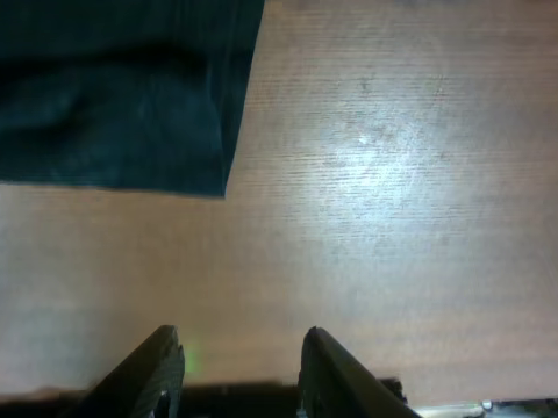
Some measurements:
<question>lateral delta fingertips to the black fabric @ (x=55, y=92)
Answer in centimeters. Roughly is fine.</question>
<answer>8 centimeters to the left, roughly.</answer>
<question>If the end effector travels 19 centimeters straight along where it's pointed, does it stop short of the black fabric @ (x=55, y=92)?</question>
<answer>nope</answer>
